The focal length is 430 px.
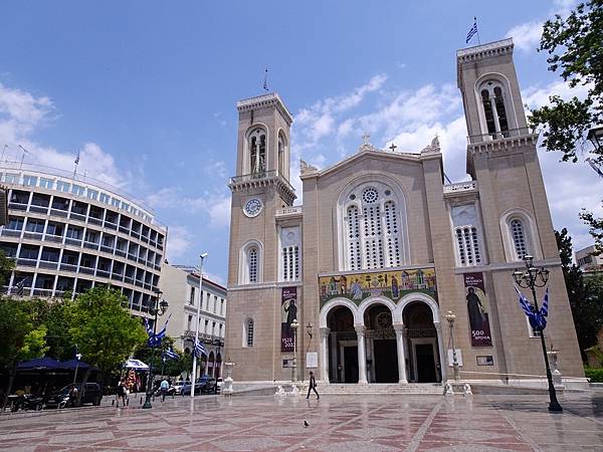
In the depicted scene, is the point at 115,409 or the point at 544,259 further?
the point at 544,259

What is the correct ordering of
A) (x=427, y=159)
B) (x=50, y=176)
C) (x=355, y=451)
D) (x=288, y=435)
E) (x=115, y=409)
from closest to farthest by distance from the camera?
(x=355, y=451) → (x=288, y=435) → (x=115, y=409) → (x=427, y=159) → (x=50, y=176)

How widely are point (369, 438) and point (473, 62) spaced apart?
32824 mm

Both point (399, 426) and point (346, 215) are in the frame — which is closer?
point (399, 426)

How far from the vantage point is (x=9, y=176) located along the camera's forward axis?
132 feet

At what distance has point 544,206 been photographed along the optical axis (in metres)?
28.6

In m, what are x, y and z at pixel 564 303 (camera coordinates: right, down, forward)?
(15.75, 4.67, 25.91)

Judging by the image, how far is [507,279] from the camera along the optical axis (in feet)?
91.0

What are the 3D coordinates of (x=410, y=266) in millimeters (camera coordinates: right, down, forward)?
(7675, 2865, 30422)

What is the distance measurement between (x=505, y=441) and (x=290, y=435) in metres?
4.36

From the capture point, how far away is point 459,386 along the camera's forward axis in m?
25.5

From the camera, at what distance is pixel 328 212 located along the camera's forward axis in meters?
35.1

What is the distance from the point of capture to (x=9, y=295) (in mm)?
31750

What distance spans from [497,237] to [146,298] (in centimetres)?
3642

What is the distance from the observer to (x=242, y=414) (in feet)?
50.4

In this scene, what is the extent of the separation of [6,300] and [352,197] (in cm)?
2411

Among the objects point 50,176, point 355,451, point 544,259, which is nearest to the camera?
point 355,451

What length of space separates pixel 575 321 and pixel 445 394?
542 inches

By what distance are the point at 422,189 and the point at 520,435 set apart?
82.6 ft

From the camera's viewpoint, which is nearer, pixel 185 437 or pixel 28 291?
pixel 185 437

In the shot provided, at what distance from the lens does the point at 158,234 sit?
51688 millimetres

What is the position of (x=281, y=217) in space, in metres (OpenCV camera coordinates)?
(-1.65, -0.72, 36.31)

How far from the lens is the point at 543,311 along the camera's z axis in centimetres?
1853
